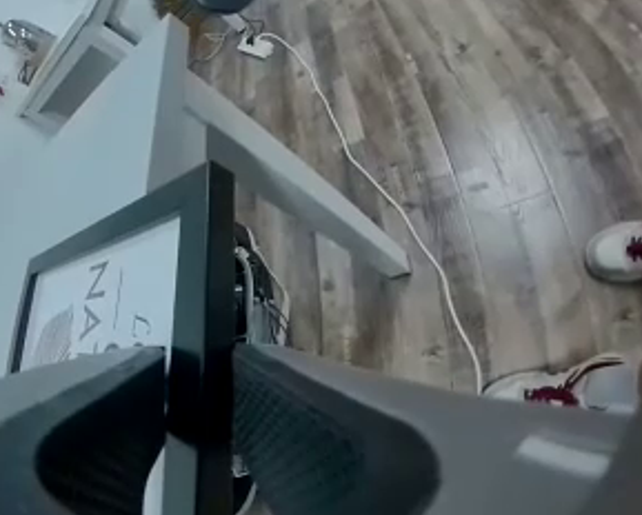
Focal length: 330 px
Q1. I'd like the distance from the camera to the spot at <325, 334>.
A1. 0.896 meters

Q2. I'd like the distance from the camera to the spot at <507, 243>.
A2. 0.741 meters

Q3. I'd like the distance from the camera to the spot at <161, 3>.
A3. 1.533 meters

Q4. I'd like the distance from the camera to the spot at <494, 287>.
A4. 0.740 meters

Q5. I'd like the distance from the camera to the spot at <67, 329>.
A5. 0.132 meters

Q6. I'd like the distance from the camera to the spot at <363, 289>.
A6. 0.877 meters

